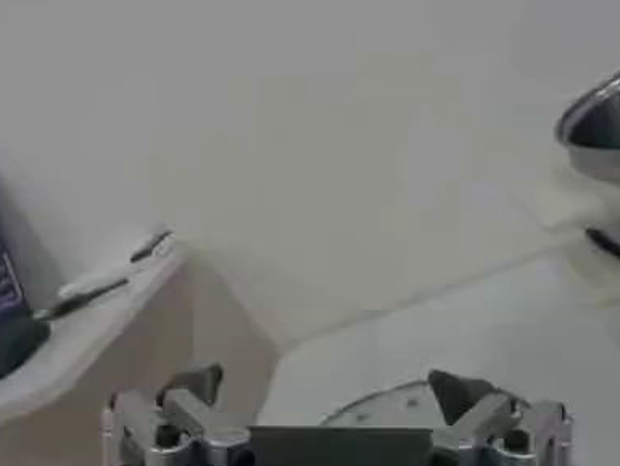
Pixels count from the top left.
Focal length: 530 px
<question>Give me the depth of point (318, 397).</question>
<answer>643 millimetres</answer>
<question>From where this photo was taken, how far away is point (157, 74)?</question>
<answer>706 millimetres</answer>
<question>Q: distance between point (601, 174) and point (157, 74)?</question>
<answer>569 millimetres</answer>
<question>Depth of point (113, 208) from the viewer?</question>
<answer>782 millimetres</answer>
<question>Estimate the camera's range to point (601, 174).</question>
<answer>315 millimetres</answer>
